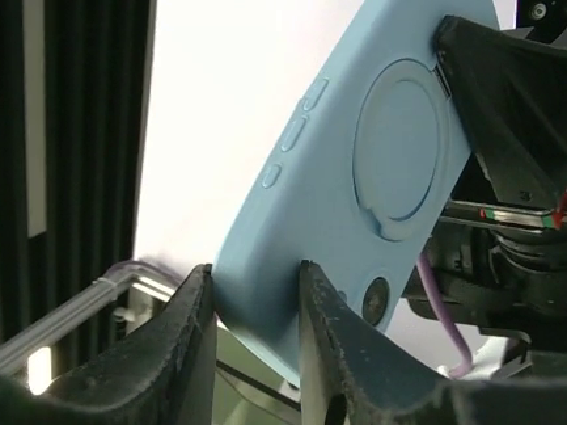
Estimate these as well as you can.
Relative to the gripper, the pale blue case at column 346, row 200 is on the right.
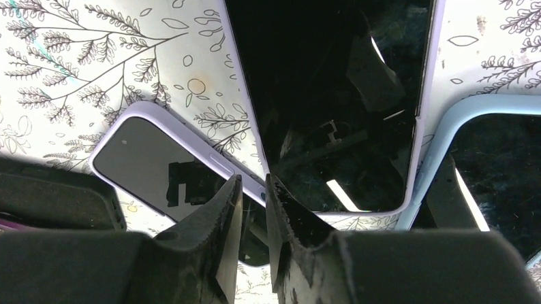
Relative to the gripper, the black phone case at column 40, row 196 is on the left.
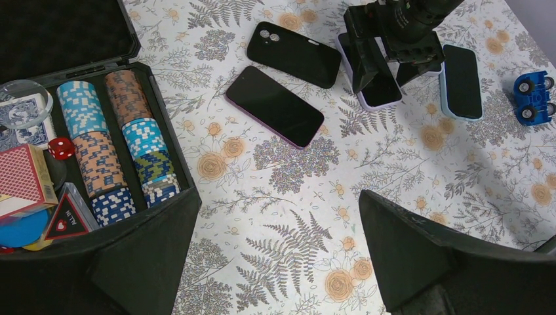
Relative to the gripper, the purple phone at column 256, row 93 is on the left.
